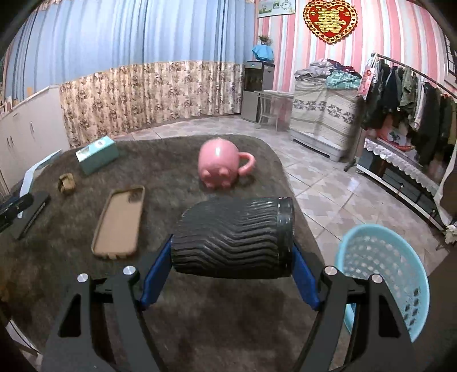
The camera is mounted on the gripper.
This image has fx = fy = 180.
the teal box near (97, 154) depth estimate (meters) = 0.34
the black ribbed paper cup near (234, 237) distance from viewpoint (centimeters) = 9
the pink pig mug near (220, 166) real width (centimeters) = 9
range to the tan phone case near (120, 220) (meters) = 0.24
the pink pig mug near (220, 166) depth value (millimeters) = 294
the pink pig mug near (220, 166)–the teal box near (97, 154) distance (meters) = 0.32
